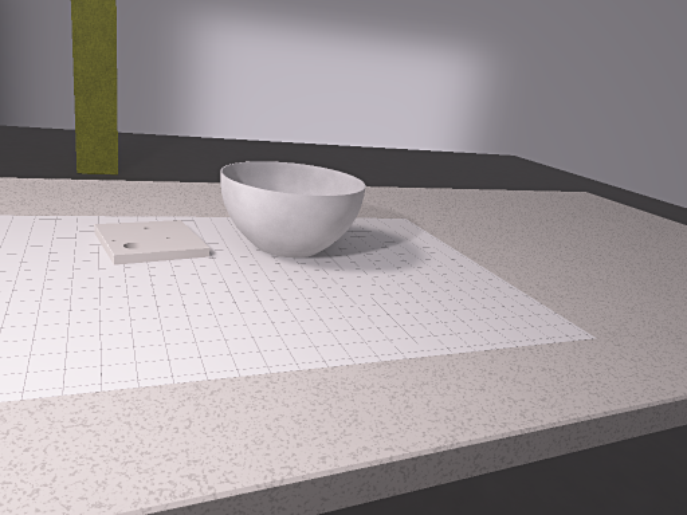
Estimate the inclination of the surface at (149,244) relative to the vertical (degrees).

about 89 degrees

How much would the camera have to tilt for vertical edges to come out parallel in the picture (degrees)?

about 20 degrees

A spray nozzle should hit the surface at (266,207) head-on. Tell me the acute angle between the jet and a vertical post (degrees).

about 82 degrees

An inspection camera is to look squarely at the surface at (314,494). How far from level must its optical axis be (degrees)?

about 0 degrees

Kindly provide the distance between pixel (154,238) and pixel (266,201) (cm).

about 12.9 centimeters

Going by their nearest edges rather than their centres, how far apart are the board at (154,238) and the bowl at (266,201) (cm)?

about 3.7 centimeters

